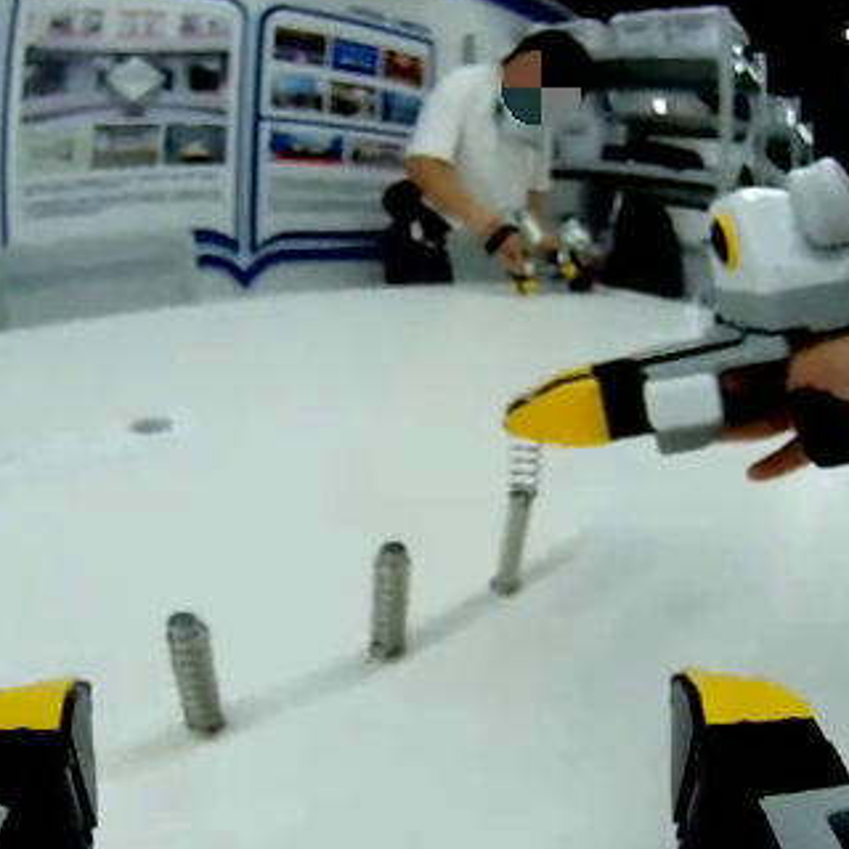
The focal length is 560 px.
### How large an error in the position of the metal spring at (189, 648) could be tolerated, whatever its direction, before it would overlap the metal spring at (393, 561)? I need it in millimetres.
approx. 73 mm

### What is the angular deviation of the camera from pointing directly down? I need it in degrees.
approx. 68 deg

